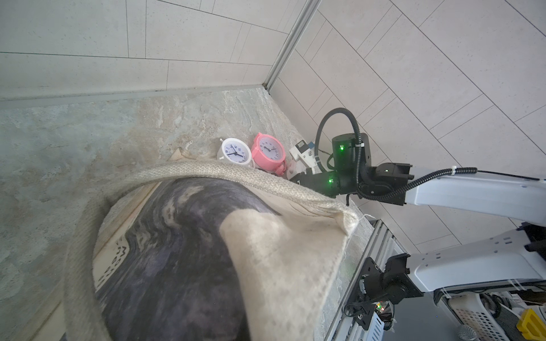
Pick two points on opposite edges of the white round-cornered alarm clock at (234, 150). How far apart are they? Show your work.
Physical size ≈ 9.1 cm
Edges: (220, 148), (251, 154)
Apparent size = √((251 - 220)² + (154 - 148)²) = 32 px
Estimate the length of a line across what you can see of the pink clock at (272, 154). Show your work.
Physical size ≈ 11.0 cm
Edges: (251, 147), (285, 159)
Apparent size = √((285 - 251)² + (159 - 147)²) = 36 px
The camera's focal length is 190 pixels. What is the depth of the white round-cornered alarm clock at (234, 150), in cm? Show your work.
Distance from the camera = focal length × physical size / apparent size = 190 × 9.1 / 32 = 54.0 cm
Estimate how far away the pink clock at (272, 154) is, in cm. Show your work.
Distance from the camera = focal length × physical size / apparent size = 190 × 11.0 / 36 = 58.1 cm
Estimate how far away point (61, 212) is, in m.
0.305
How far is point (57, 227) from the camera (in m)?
0.293
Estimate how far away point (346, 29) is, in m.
0.616
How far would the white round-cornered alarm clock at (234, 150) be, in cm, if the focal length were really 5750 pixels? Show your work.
Distance from the camera = focal length × physical size / apparent size = 5750 × 9.1 / 32 = 1635.2 cm
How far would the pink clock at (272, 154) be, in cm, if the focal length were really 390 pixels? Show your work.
Distance from the camera = focal length × physical size / apparent size = 390 × 11.0 / 36 = 119.2 cm
